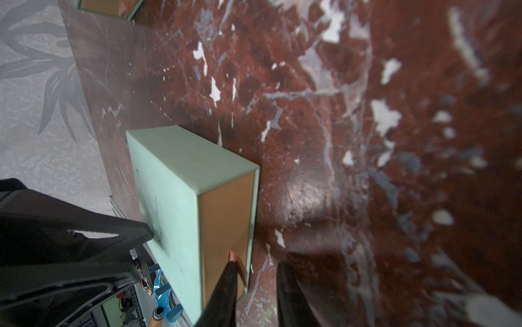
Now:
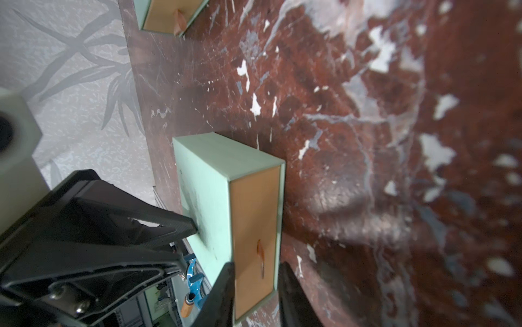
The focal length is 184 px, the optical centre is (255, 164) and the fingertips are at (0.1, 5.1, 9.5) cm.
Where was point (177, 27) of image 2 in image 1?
[122, 6]
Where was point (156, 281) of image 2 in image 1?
[103, 298]
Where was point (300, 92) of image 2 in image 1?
[258, 71]
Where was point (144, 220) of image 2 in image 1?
[88, 231]
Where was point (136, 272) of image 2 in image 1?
[77, 292]
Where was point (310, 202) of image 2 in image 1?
[275, 185]
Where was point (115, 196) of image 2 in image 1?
[48, 206]
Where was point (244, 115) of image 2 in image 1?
[204, 102]
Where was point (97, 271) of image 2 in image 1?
[23, 297]
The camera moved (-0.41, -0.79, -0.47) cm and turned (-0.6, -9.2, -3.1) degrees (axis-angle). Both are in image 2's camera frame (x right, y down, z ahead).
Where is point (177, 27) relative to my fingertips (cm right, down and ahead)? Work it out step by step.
Same point in image 1: (122, 6)
Lens distortion: small
With the camera's turn undone = (122, 6) rotated by (0.6, 9.2, 3.1) degrees = (169, 12)
Parallax in y = 12 - 27 = -15 px
Pixels from centre = 12 - 164 = -152 px
Depth = (focal length * move down - pixels from centre * move ahead) / parallax = (184 * (-0.79) - (-152) * (-0.47)) / (-15) = (-145.36 - 71.44) / (-15) = -216.8 / (-15) = 14.5 cm
Right of the camera: about -6.1 cm
Down from the camera: about -10.1 cm
From the fingertips = (right, down, depth) - fingertips = (-6.1, -10.1, 14.5) - (0.1, 5.1, 9.5) = (-6.2, -15.2, 5.0) cm
If I closed now, would that point be between the fingertips? no
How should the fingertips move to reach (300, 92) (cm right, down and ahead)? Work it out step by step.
Same point in image 1: (258, 71)
Lens distortion: small
With the camera's turn undone = (258, 71) rotated by (0.6, 9.2, 3.1) degrees = (293, 68)
Parallax in y = 68 - 92 = -24 px
Pixels from centre = 68 - 164 = -96 px
Depth = (focal length * move down - pixels from centre * move ahead) / parallax = (184 * (-0.79) - (-96) * (-0.47)) / (-24) = (-145.36 - 45.12) / (-24) = -190.48 / (-24) = 7.9 cm
Right of the camera: about 2.0 cm
Down from the camera: about -2.9 cm
From the fingertips = (right, down, depth) - fingertips = (2.0, -2.9, 7.9) - (0.1, 5.1, 9.5) = (1.9, -8.0, -1.6) cm
If I closed now, would that point be between the fingertips? no
